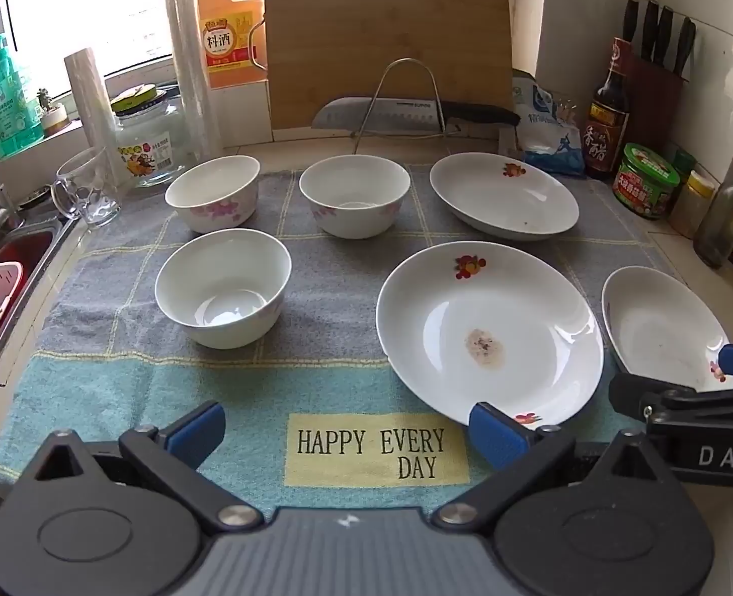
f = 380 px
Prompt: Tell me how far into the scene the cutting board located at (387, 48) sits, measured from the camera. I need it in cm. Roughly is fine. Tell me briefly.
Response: The estimated depth of the cutting board located at (387, 48) from the camera is 44 centimeters.

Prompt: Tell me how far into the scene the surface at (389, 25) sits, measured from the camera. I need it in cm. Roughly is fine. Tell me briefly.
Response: The estimated depth of the surface at (389, 25) from the camera is 42 centimeters.

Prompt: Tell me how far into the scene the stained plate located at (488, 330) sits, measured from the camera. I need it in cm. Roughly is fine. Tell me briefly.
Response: The estimated depth of the stained plate located at (488, 330) from the camera is 30 centimeters.

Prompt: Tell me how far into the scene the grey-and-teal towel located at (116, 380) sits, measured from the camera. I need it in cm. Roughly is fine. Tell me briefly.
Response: The estimated depth of the grey-and-teal towel located at (116, 380) from the camera is 26 centimeters.

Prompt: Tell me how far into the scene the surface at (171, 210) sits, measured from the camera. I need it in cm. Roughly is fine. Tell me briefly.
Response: The estimated depth of the surface at (171, 210) from the camera is 44 centimeters.

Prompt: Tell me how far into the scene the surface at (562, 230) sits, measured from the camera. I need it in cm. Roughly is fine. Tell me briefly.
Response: The estimated depth of the surface at (562, 230) from the camera is 35 centimeters.

